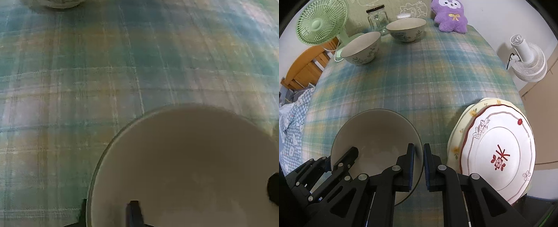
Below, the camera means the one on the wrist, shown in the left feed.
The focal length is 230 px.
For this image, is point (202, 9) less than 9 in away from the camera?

No

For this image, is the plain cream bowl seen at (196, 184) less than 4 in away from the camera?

No

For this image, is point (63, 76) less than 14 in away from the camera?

Yes

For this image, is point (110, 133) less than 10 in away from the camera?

Yes

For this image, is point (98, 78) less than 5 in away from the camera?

No

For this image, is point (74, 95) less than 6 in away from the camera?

No

